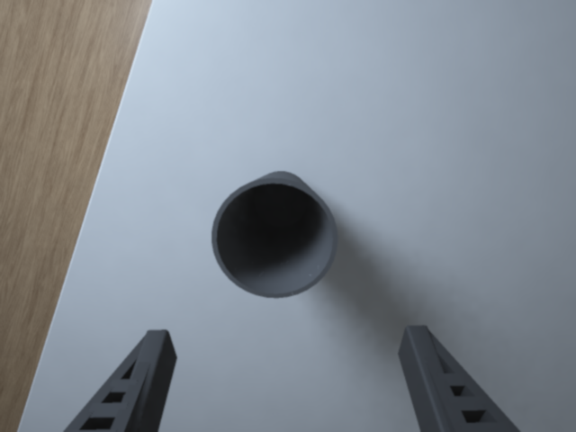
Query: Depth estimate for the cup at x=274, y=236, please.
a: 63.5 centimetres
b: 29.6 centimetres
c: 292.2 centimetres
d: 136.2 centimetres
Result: b
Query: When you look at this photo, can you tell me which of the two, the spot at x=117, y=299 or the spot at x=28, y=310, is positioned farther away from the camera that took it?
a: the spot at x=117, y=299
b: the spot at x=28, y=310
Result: b
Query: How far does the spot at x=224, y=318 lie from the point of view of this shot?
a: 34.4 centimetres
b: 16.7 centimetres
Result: a
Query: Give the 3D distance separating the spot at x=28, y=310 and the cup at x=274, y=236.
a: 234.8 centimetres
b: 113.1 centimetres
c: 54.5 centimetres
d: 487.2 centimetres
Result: b
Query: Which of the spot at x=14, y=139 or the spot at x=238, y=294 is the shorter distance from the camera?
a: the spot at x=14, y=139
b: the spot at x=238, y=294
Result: b
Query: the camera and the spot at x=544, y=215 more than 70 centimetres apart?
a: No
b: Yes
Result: a
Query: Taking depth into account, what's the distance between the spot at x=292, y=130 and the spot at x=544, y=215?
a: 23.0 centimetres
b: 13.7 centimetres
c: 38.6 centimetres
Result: a
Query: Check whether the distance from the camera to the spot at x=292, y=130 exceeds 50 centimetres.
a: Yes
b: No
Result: b
